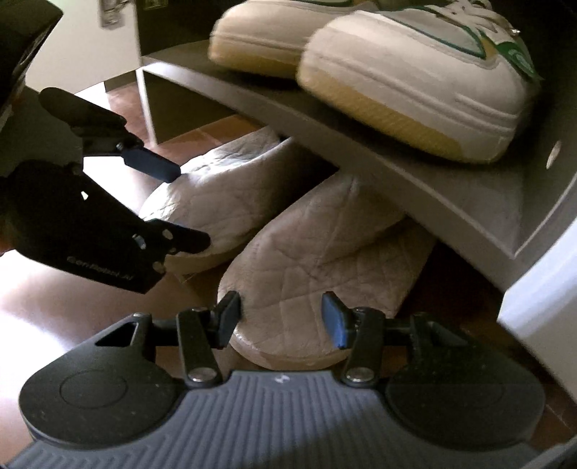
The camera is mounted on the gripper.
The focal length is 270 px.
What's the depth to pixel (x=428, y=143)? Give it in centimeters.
approximately 10.0 centimeters

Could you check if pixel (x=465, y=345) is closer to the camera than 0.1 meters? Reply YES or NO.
YES

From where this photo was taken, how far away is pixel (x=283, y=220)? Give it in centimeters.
approximately 15.7 centimeters

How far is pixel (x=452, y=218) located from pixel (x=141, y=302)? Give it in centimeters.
approximately 24.6 centimeters

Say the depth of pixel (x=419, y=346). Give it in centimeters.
approximately 6.6 centimeters

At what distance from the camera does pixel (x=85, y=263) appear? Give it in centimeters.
approximately 11.2 centimeters

